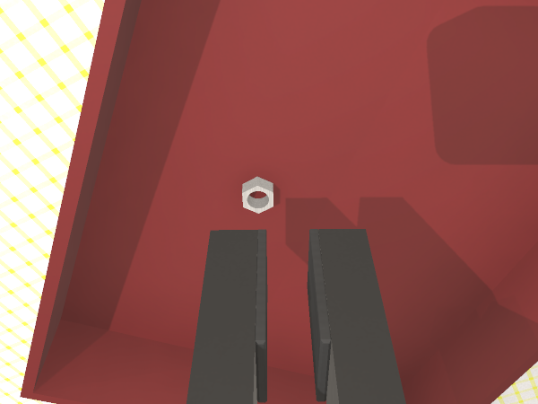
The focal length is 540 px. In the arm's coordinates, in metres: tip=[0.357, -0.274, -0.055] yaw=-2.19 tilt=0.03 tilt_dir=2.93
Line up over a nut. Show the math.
Nut: at (257, 203)
Where the gripper would land: (282, 161)
Error right in the image ~ -0.008 m
Error up in the image ~ -0.014 m
Image right, in the arm's axes = (cos(yaw), sin(yaw)) = (cos(-2.19), sin(-2.19)) = (-0.580, -0.814)
Image up, in the arm's axes = (-sin(yaw), cos(yaw)) = (0.814, -0.580)
Move = error right * image right + error up * image up = -0.008 * (-0.580, -0.814) + (-0.014) * (0.814, -0.580) = (-0.007, 0.015) m
Target = tip + move = (0.357, -0.274) + (-0.007, 0.015) = (0.350, -0.259) m
Length of the move = sqrt((-0.007)**2 + 0.015**2) = 0.017 m
Lined up before moving (within 0.02 m)? 0.017 < 0.02, so yes
